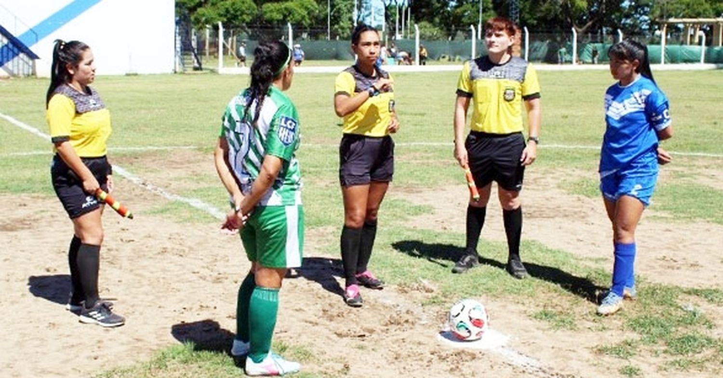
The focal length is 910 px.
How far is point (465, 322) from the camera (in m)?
6.156
